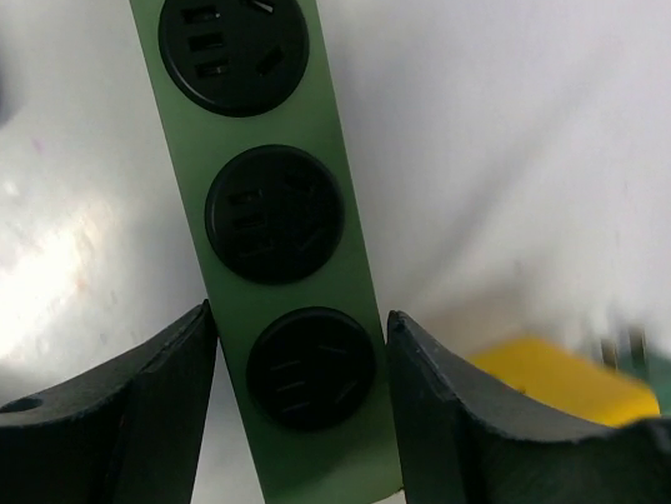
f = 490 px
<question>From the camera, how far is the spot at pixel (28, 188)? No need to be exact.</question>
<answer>~14 centimetres</answer>
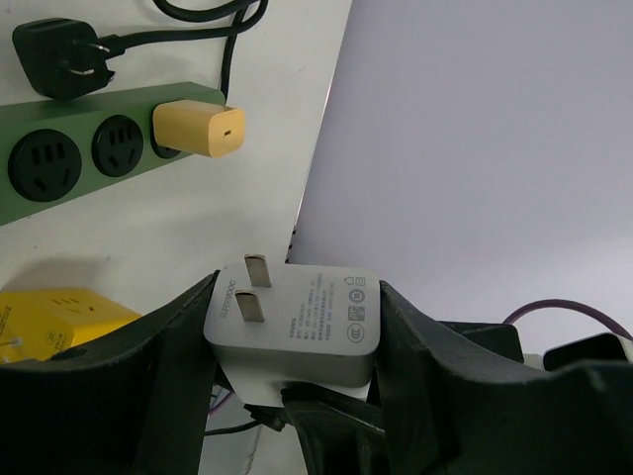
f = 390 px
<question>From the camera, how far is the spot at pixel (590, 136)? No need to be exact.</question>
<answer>~58 centimetres</answer>
